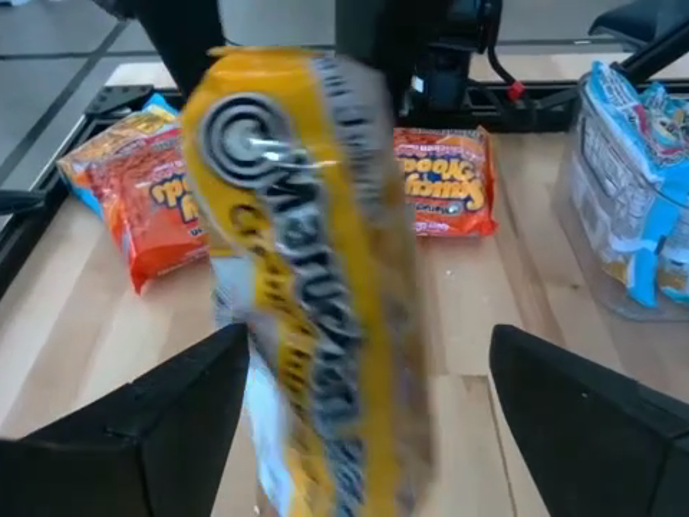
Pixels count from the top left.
Q: Is the yellow packet @ 302,273 less than 2 cm from where the fingers end? Return a boolean.
A: False
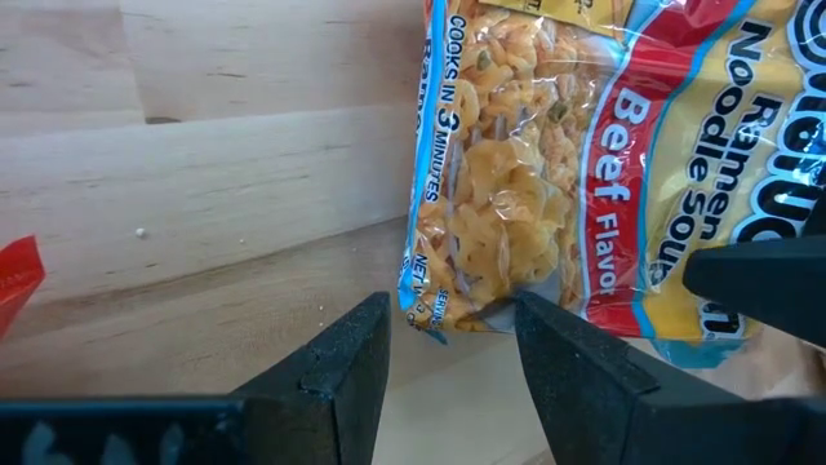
Q: Is the beef packet @ 568,167 less than 3 cm from where the fingers end? Return a boolean.
A: False
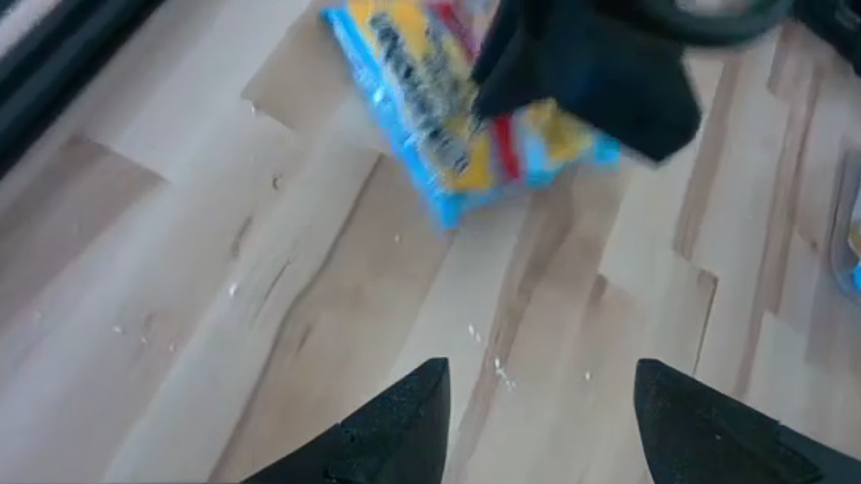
Q: Is the packet @ 438,118 less than 38 cm from where the fingers end? Return a boolean.
A: True
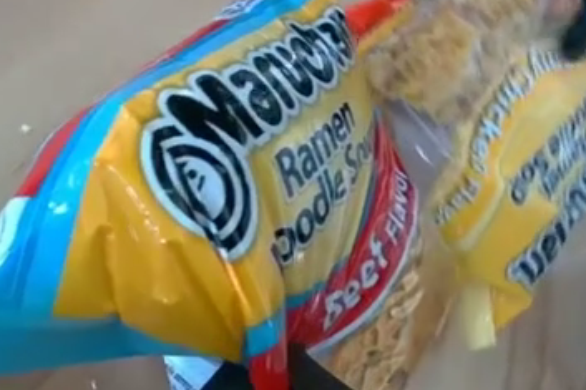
Q: Is the blue-edged packet @ 181,190 less than 3 cm from where the fingers end? Return a boolean.
A: False
